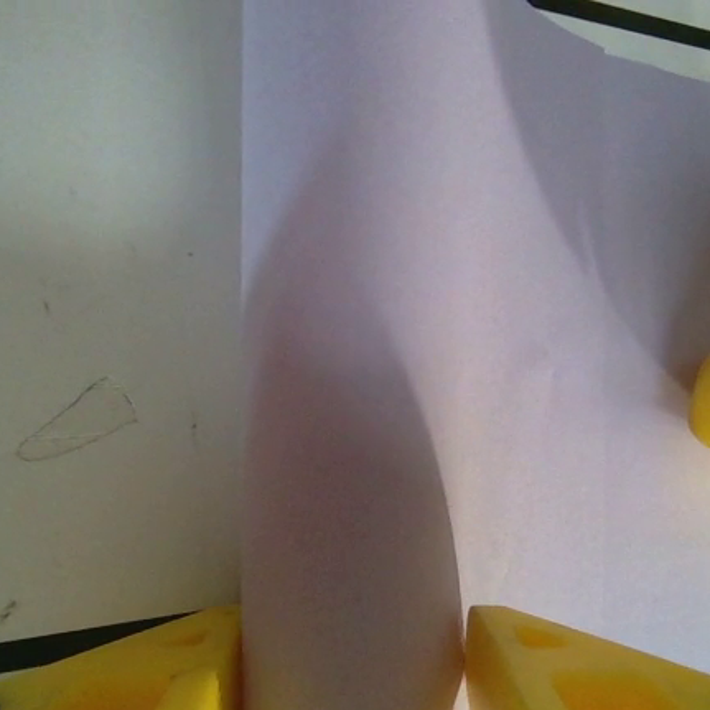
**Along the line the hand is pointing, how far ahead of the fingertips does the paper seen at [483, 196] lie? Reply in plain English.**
Along where the gripper points, the separation between its tips and the paper seen at [483, 196] is 4.3 centimeters.

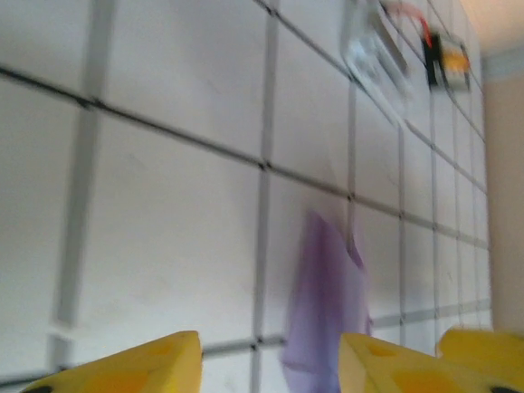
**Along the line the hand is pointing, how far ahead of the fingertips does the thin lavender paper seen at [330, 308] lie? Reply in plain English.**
Along where the gripper points, the separation between its tips and the thin lavender paper seen at [330, 308] is 12.9 centimeters.

